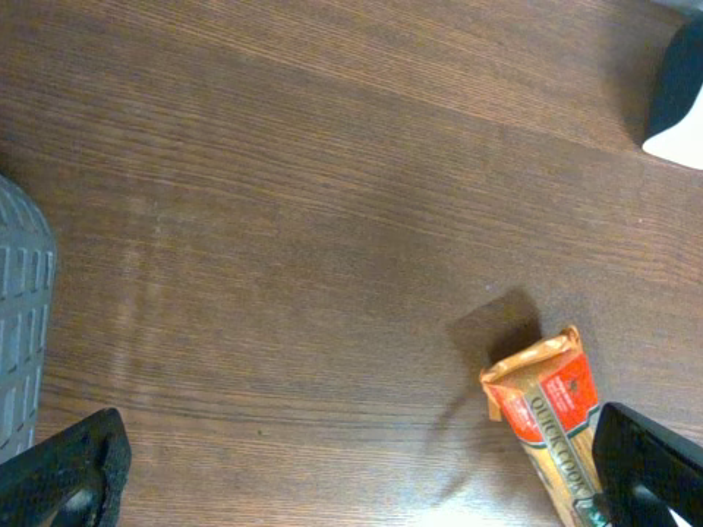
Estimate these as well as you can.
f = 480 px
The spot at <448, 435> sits 390 mm from the camera.
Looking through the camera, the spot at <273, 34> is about 359 mm away.
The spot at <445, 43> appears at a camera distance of 387 mm.
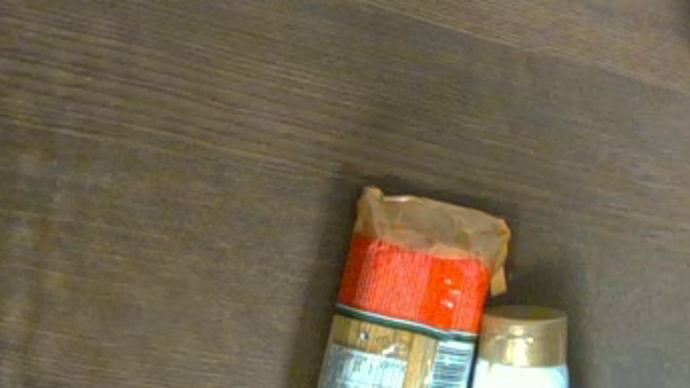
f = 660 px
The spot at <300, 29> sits 376 mm from the camera.
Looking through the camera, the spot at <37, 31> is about 343 mm away.
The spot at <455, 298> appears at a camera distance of 351 mm.
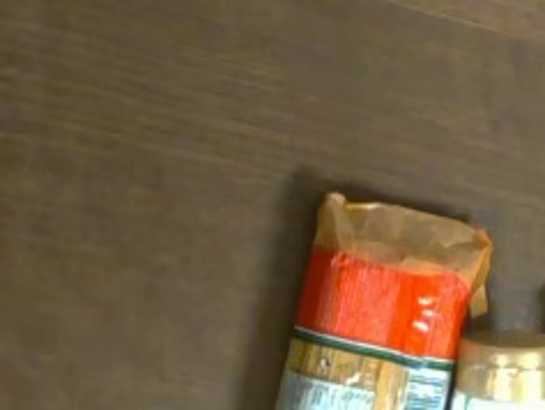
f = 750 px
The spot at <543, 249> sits 401 mm from the camera.
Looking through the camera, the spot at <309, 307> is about 351 mm away.
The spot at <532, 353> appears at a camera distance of 350 mm.
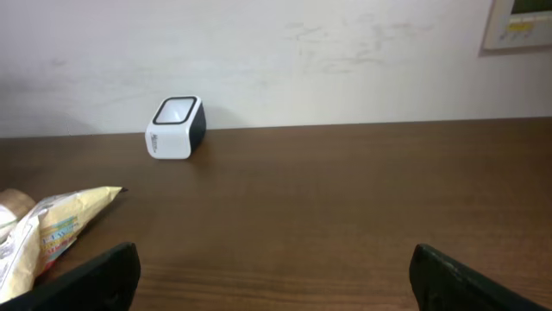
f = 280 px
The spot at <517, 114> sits 570 mm from the camera.
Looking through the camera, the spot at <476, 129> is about 548 mm away.
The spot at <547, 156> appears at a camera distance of 444 mm.
